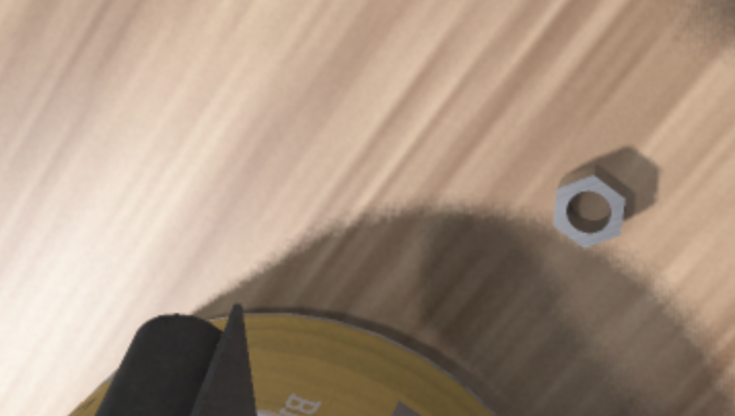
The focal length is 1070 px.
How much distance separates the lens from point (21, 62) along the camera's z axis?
0.172 m

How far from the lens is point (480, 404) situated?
0.536 ft

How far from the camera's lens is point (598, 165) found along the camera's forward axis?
0.490ft

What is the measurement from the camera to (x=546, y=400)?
166mm

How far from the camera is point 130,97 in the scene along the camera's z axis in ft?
0.552

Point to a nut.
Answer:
[581,225]
